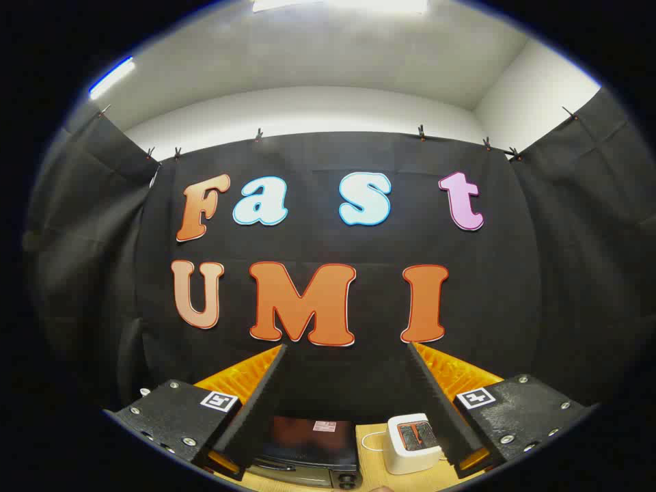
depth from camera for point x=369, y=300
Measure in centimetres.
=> 63.3 centimetres.
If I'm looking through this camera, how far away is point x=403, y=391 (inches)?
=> 21.0 inches.
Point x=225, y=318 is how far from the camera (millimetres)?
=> 686 millimetres.
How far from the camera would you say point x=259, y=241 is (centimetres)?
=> 74.1 centimetres.
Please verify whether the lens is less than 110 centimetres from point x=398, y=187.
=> Yes.
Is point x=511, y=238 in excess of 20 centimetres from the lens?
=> Yes.
